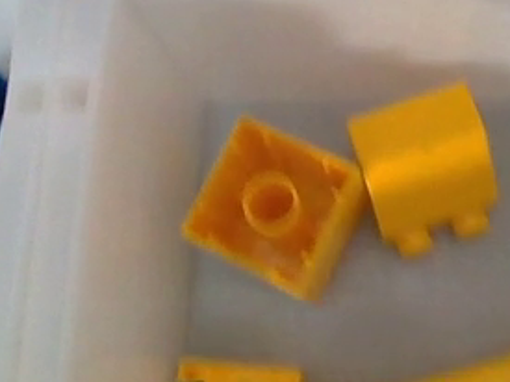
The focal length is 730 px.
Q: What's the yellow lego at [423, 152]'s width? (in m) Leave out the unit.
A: 0.032
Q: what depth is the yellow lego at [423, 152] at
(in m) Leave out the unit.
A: 0.175
